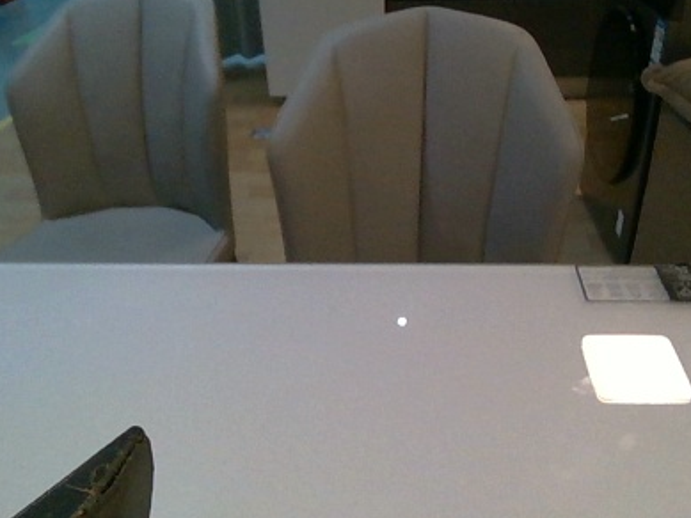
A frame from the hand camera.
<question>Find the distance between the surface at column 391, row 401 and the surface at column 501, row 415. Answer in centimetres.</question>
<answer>9.8 cm</answer>
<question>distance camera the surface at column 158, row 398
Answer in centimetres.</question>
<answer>64.5 cm</answer>
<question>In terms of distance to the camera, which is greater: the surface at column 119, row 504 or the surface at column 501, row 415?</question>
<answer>The surface at column 501, row 415</answer>
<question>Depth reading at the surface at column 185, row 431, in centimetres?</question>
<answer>60.5 cm</answer>
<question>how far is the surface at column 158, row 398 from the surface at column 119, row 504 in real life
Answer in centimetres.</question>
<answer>58.3 cm</answer>
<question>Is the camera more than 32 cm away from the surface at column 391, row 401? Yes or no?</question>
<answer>Yes</answer>
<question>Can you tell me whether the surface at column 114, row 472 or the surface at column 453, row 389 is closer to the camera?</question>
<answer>The surface at column 114, row 472</answer>
